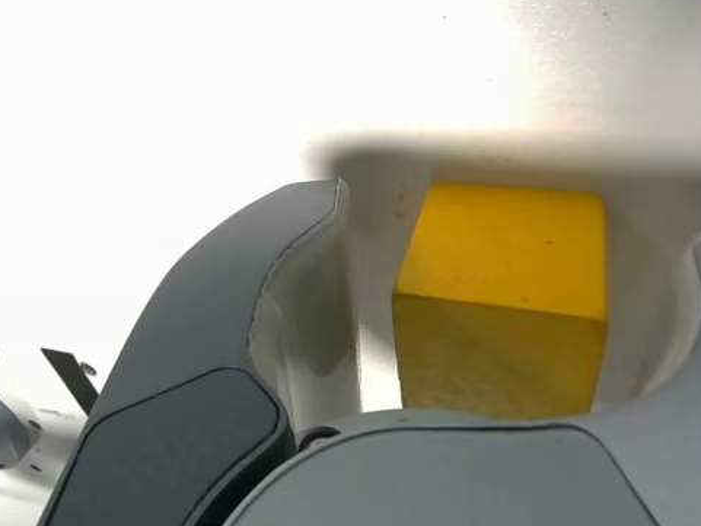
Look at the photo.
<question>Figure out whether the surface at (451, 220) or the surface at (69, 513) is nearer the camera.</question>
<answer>The surface at (69, 513).</answer>
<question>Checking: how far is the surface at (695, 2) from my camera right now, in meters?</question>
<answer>~0.100 m.</answer>
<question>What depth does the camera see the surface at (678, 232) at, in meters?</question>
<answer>~0.130 m.</answer>
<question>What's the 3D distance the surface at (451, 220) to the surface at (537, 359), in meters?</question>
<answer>~0.035 m.</answer>
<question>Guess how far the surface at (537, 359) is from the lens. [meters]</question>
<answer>~0.111 m.</answer>
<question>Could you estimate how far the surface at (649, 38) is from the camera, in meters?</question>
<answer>~0.106 m.</answer>
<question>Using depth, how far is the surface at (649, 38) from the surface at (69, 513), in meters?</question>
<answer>~0.120 m.</answer>
